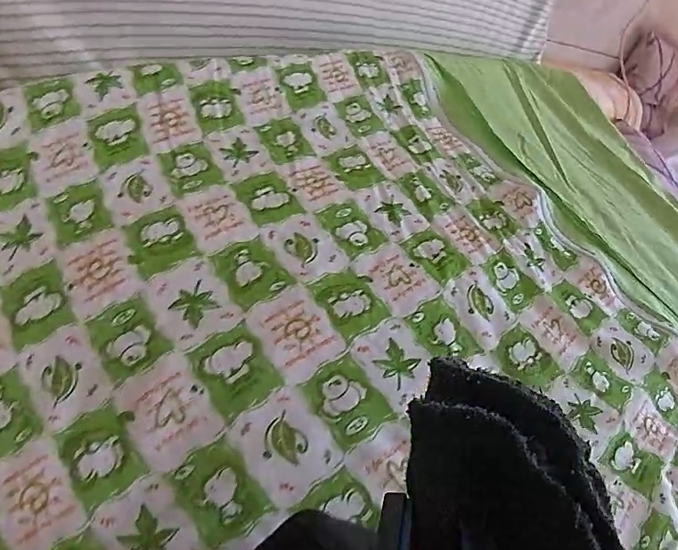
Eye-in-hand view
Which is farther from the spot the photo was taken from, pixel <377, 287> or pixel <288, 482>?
Pixel <377, 287>.

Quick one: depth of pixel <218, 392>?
10.5 inches.

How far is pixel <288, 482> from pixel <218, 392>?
2.3 inches.

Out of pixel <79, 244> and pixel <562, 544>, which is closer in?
Pixel <562, 544>.

